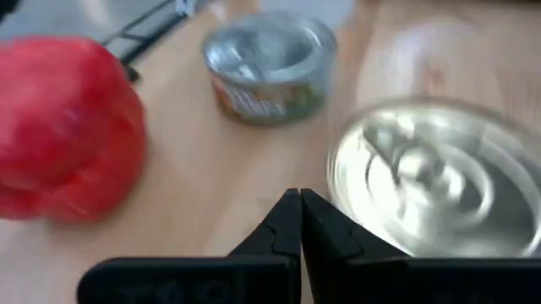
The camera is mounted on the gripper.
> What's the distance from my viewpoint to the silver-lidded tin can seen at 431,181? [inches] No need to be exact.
5 in
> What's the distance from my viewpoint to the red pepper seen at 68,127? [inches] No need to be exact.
4 in
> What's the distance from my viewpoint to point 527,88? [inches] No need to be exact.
7 in
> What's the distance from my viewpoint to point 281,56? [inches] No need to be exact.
6 in
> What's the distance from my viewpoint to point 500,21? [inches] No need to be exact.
10 in
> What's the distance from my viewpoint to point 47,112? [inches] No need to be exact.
4 in
